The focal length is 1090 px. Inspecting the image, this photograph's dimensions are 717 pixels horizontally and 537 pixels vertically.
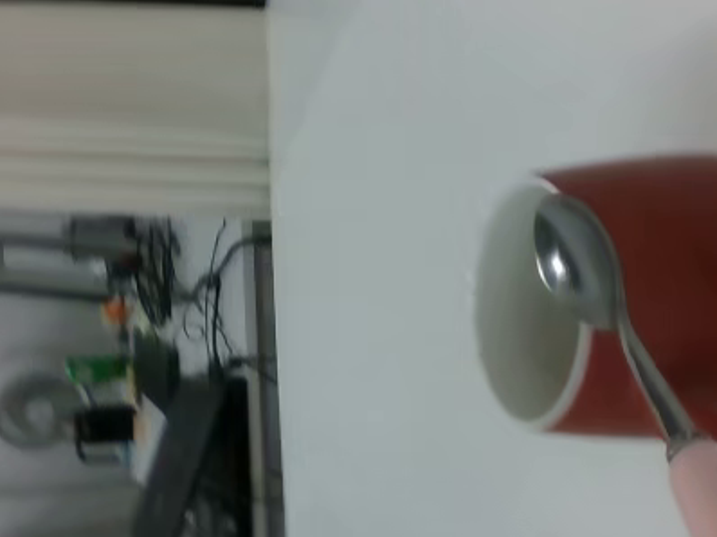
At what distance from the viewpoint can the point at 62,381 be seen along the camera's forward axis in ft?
9.649

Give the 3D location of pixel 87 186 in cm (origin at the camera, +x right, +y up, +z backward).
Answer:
(-23.1, 7.0, -94.3)

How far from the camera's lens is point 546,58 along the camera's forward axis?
0.500 metres

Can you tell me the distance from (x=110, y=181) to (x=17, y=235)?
127.6 centimetres

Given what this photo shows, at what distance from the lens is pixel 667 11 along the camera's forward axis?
0.415m

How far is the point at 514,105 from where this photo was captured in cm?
52.8

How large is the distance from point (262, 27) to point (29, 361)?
227.1cm

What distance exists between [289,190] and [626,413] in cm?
62.1

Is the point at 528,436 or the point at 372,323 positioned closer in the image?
the point at 528,436

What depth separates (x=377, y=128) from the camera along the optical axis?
70.5 cm

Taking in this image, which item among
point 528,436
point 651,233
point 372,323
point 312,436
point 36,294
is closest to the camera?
point 651,233

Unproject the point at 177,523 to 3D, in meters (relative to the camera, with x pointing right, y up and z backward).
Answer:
(-0.229, -0.323, -1.373)

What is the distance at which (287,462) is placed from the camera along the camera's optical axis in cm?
93.7

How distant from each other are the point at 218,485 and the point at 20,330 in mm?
1837

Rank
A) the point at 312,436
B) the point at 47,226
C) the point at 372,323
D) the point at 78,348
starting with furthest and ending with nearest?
the point at 78,348 → the point at 47,226 → the point at 312,436 → the point at 372,323

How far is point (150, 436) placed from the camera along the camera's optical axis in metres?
2.213

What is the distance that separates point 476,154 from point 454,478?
0.179 metres

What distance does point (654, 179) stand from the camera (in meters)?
0.322

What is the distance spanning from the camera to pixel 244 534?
136.8 centimetres

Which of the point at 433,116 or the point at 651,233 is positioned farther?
the point at 433,116

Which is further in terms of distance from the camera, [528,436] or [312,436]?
[312,436]

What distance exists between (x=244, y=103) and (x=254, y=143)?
3.4 centimetres

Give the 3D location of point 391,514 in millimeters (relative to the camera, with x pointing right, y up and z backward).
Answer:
(21, -158, -695)
